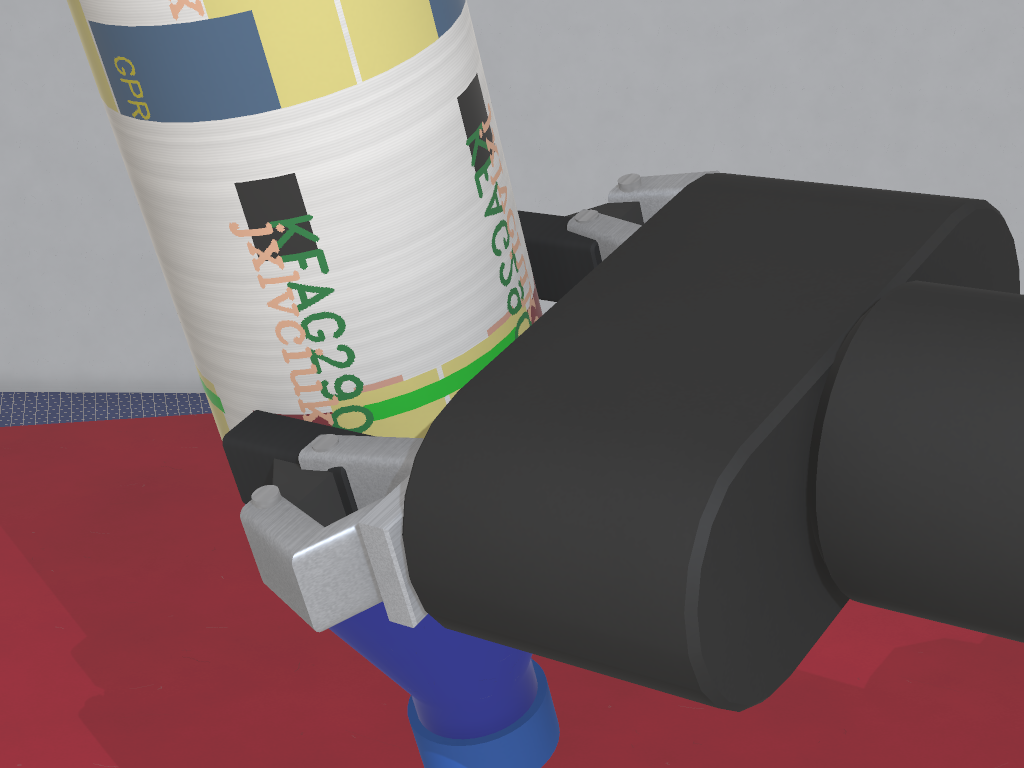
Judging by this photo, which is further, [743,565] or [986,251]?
[986,251]

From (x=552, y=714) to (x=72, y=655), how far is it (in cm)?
31.6

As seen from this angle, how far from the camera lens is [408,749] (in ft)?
2.01

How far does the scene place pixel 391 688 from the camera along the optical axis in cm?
65.3

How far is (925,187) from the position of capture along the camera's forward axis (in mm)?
3163

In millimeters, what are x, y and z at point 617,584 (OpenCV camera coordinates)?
(15, 28, 269)

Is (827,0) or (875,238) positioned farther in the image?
(827,0)

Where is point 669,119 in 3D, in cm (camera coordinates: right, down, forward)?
(25.5, -42.7, 313.3)

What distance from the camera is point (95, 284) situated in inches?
127.23

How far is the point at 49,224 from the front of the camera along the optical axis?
10.499ft

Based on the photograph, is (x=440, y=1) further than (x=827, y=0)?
No

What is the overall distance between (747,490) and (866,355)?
28mm

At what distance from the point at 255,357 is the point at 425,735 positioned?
106 mm

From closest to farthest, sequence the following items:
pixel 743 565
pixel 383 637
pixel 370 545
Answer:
pixel 743 565 → pixel 370 545 → pixel 383 637

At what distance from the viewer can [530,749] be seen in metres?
0.40

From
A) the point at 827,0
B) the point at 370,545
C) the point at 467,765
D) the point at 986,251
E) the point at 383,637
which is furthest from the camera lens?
the point at 827,0

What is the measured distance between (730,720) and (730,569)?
0.38m

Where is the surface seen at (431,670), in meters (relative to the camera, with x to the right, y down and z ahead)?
(-0.016, 0.055, 0.374)

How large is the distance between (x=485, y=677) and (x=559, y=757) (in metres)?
0.24

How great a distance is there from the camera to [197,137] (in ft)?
1.01

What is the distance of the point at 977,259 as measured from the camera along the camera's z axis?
12.57 inches

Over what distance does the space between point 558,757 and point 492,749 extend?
221 millimetres

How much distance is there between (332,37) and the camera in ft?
0.98
